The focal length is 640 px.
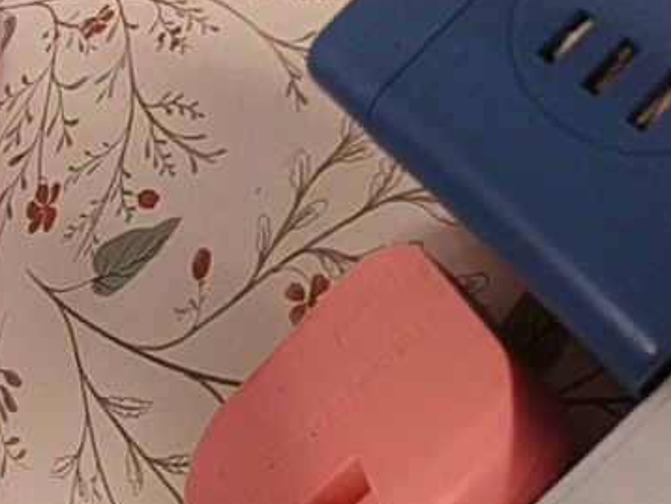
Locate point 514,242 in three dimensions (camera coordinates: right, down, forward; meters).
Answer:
(0.018, -0.001, 0.062)

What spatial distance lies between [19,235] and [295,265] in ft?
0.365

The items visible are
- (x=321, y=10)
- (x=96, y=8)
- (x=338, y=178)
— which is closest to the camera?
(x=338, y=178)

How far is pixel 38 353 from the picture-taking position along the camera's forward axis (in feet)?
0.569

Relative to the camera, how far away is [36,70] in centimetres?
23.1

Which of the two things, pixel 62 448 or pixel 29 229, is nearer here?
pixel 62 448

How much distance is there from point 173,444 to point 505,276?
0.275ft

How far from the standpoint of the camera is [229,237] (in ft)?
0.506

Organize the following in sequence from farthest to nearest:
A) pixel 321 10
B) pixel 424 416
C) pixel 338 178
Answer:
pixel 321 10
pixel 338 178
pixel 424 416

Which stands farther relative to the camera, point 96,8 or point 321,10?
point 96,8

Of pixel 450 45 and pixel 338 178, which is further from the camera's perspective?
pixel 338 178

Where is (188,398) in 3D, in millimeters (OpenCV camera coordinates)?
(-35, 33, 144)

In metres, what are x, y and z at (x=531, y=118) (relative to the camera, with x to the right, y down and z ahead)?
(0.020, -0.014, 0.063)

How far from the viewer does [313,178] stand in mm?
149

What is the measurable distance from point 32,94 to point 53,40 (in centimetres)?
2.6

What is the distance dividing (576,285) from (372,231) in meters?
0.082

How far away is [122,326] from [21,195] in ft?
0.260

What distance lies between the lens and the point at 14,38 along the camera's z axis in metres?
0.253

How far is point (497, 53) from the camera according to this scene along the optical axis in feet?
0.221

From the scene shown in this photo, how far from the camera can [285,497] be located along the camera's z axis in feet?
0.294

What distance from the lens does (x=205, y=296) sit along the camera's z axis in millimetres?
151

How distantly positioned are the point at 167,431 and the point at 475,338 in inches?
3.51

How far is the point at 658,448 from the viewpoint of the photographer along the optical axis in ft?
0.170
